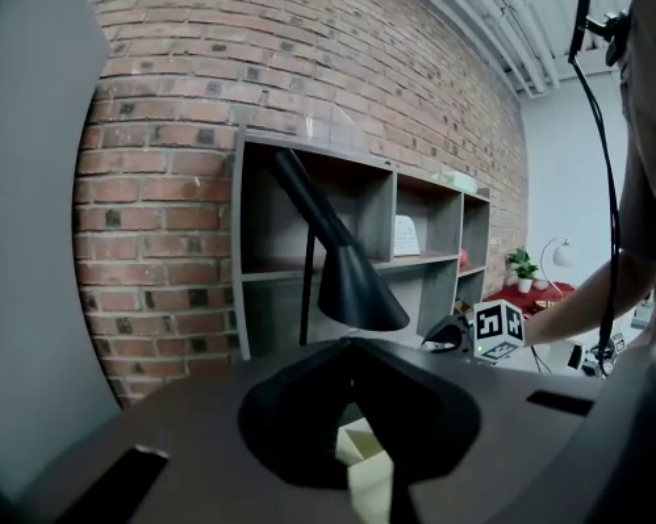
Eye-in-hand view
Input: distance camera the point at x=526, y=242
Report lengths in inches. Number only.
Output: 55.5
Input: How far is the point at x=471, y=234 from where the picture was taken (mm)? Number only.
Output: 717
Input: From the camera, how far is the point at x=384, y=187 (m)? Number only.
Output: 0.416
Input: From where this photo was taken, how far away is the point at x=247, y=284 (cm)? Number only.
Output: 44.2
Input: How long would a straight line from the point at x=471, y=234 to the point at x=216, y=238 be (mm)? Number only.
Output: 911
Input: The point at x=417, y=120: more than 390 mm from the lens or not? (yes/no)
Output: yes
